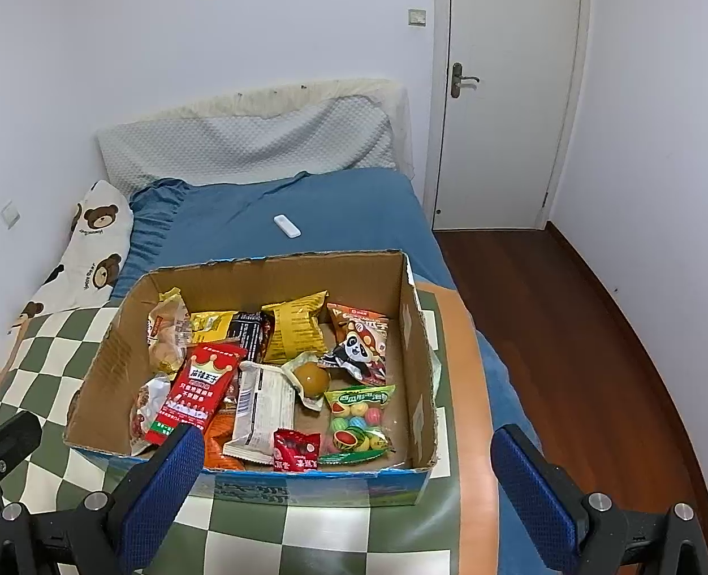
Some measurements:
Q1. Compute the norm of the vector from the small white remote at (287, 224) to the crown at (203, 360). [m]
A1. 0.987 meters.

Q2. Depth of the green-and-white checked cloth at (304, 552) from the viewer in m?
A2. 0.244 meters.

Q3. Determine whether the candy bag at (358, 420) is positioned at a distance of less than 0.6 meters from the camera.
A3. Yes.

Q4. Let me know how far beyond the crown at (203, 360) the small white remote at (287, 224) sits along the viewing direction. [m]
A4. 0.933 meters.

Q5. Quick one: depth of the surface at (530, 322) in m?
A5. 1.500 meters.

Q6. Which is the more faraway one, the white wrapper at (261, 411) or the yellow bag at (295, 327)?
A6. The yellow bag.

